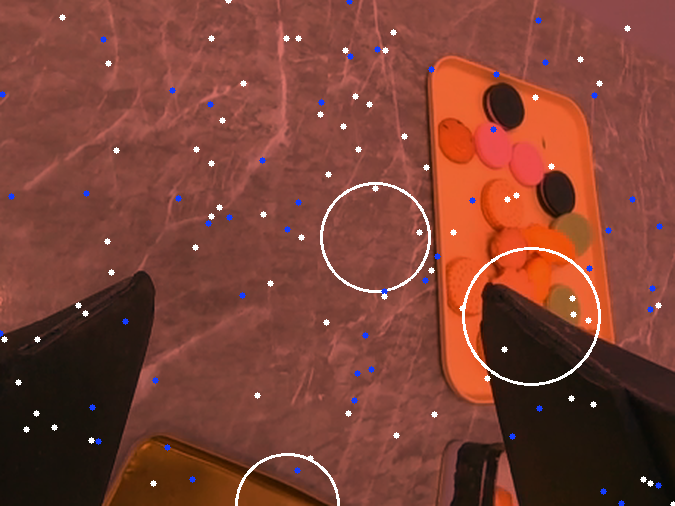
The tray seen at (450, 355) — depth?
47 cm
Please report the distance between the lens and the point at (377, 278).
45 cm
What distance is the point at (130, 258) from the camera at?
35 cm
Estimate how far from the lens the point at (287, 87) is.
44 cm
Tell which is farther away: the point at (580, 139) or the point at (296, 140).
the point at (580, 139)
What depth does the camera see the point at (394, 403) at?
44 cm
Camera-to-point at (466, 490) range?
42 cm
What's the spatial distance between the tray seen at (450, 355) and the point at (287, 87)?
25 cm
